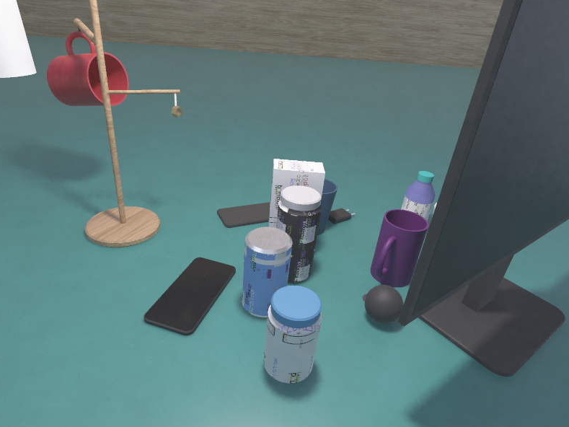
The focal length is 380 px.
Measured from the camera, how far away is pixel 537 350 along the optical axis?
1.804 feet

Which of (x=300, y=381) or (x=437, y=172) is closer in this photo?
(x=300, y=381)

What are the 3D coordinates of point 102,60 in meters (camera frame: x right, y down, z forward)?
(-0.277, -0.233, 0.576)

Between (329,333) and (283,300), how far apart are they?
0.145m

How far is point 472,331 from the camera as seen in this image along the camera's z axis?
55.8 centimetres

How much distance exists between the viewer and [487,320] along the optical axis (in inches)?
22.90

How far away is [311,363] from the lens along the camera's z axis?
0.465 m

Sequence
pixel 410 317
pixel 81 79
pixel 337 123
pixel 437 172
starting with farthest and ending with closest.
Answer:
pixel 337 123 → pixel 437 172 → pixel 81 79 → pixel 410 317

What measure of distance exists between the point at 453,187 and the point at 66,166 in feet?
3.064

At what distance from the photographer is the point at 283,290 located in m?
0.450

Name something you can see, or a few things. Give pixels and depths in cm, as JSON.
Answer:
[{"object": "phone", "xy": [244, 215], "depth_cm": 79.8}, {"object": "mug", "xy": [76, 76], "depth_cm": 64.8}, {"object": "plug", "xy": [340, 216], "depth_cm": 81.9}, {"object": "can", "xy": [265, 267], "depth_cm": 50.8}]

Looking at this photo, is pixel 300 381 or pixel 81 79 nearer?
pixel 300 381

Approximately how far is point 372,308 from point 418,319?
3.62 inches

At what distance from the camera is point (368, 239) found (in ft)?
2.544

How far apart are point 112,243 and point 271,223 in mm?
282

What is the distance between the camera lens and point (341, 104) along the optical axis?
5.947 ft

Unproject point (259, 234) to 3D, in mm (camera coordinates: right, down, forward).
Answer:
(-34, 29, 530)

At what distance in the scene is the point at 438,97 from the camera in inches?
86.74
